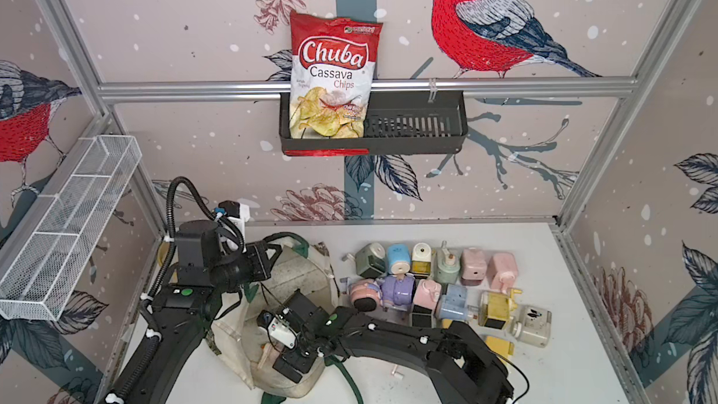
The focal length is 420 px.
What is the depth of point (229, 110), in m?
1.019
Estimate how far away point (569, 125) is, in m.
1.047
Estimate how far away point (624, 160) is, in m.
1.012
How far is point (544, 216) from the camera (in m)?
1.277
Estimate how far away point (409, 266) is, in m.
1.052
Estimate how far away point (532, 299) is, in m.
1.063
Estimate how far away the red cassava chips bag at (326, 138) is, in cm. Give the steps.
Opposite edges: (290, 138), (363, 138)
Physical size ≈ 15.8 cm
Size in the image = 363 - 290 = 73 px
Distance from the camera = focal length · physical size / size in the image = 420 · 15.8 / 73 = 90.9 cm
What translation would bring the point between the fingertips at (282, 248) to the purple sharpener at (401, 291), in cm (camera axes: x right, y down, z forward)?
25.8, 9.7, 19.3
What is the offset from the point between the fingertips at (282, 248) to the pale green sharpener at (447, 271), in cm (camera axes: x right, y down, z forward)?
37.7, 5.1, 22.8
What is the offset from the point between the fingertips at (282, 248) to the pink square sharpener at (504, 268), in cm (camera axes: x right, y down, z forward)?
51.1, 4.4, 21.4
